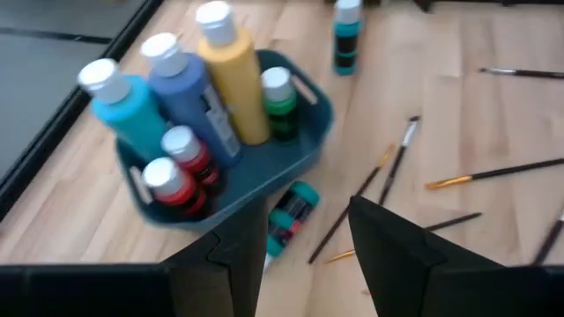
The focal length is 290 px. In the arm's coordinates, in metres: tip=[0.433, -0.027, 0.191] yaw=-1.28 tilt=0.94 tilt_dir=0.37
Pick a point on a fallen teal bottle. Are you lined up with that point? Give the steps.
Fallen teal bottle: pixel (290, 216)
Spot straight below the gripper: (317, 294)
Gap right in the picture: about -0.022 m
Gap up in the picture: about 0.064 m
Picture right, in the arm's axes = (cos(yaw), sin(yaw)) = (cos(-1.28), sin(-1.28)) = (0.287, -0.958)
Picture up, in the arm's axes = (-sin(yaw), cos(yaw)) = (0.958, 0.287)
Move = gap right * picture right + gap up * picture up = -0.022 * (0.287, -0.958) + 0.064 * (0.958, 0.287) = (0.055, 0.039) m
Goal = tip + move = (0.433, -0.027) + (0.055, 0.039) = (0.488, 0.012) m
Length of the move = sqrt(0.055^2 + 0.039^2) = 0.067 m
Lined up (within 0.02 m)? 0.067 >= 0.02, so no
